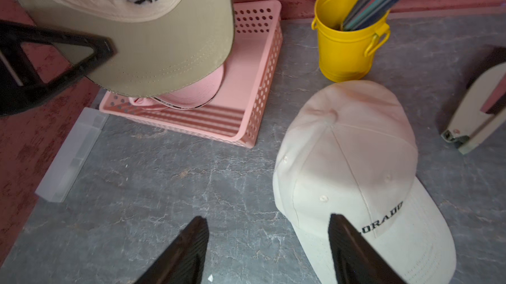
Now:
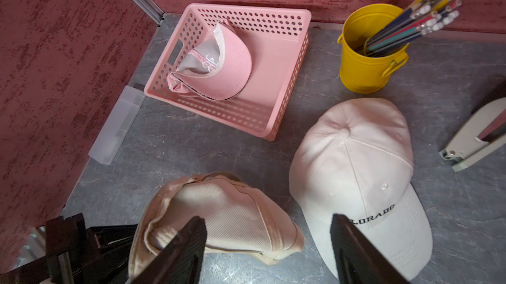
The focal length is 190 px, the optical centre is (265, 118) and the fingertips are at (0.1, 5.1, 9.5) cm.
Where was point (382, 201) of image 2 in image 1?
[387, 198]
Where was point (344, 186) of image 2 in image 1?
[338, 185]
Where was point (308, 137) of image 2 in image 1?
[289, 132]
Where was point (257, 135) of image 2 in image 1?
[233, 142]
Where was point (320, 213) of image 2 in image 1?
[315, 227]
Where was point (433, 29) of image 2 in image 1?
out of view
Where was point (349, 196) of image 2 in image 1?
[346, 197]
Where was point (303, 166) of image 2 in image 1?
[287, 168]
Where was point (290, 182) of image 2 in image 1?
[275, 193]
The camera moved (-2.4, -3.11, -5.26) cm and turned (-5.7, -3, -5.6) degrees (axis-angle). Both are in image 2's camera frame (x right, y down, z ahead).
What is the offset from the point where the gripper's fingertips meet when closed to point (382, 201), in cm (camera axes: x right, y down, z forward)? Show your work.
Same point in image 1: (387, 198)
Lens distortion: small, but non-square pixels can throw off triangulation
Depth ≈ 24.4 cm
Right of the camera ≈ 15.0 cm
Down from the camera ≈ 9.9 cm
Offset = (right, down, depth) − fingertips = (15.0, 9.9, 24.4) − (0.1, 5.1, 9.5) = (14.9, 4.8, 14.9) cm
Would the fingertips close on that exact spot? no
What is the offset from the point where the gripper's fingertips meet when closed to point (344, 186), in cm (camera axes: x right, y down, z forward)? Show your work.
Same point in image 1: (338, 185)
Lens distortion: small, but non-square pixels can throw off triangulation
Depth ≈ 24.2 cm
Right of the camera ≈ 10.0 cm
Down from the camera ≈ 8.0 cm
Offset = (right, down, depth) − fingertips = (10.0, 8.0, 24.2) − (0.1, 5.1, 9.5) = (9.9, 2.9, 14.7) cm
Would the fingertips close on that exact spot? no
